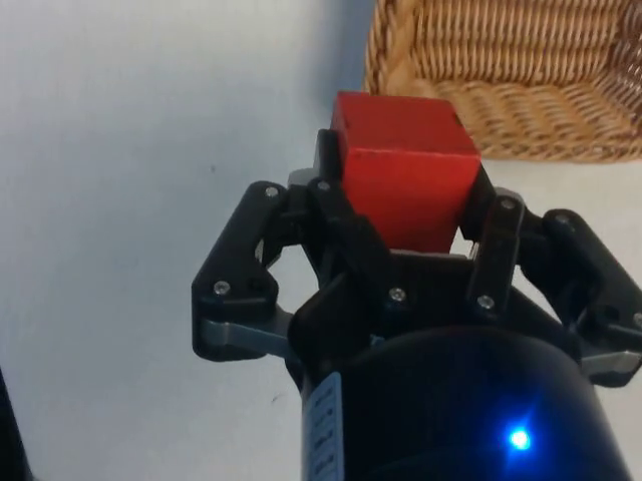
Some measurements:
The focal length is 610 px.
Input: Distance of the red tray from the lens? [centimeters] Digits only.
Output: Not found
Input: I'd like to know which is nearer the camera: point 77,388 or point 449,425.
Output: point 449,425
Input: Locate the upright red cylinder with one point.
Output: Upright red cylinder not found
